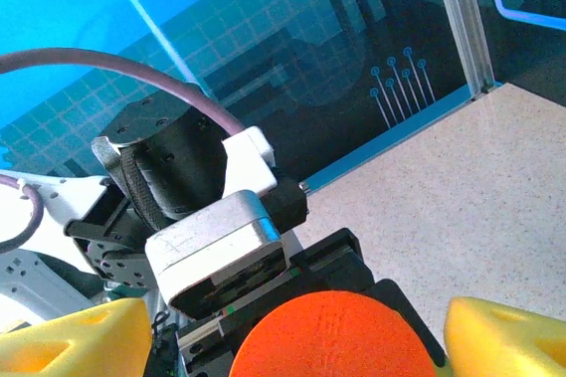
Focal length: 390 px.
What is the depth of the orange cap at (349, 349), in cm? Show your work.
Actual size ≈ 4.5 cm
Opposite edges: (240, 349), (425, 349)
Size in pixels = 425 − 240 = 185 px
Depth = focal length × actual size ÷ size in pixels = 390 × 4.5 ÷ 185 = 9.5 cm
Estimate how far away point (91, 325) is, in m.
0.076
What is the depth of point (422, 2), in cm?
72.3
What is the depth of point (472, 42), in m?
0.753
